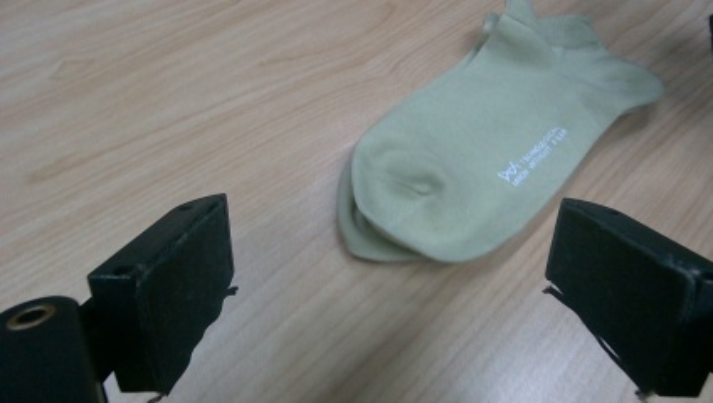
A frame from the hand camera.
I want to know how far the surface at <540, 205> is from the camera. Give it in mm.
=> Depth: 160 mm.
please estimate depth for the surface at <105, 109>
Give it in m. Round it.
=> It's about 0.18 m away.
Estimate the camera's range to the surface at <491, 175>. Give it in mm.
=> It's about 171 mm away.
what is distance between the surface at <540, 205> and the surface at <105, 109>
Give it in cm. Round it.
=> I get 21 cm.
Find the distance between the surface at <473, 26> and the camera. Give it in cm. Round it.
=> Estimated at 23 cm.
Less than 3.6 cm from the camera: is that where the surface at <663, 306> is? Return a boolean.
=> False
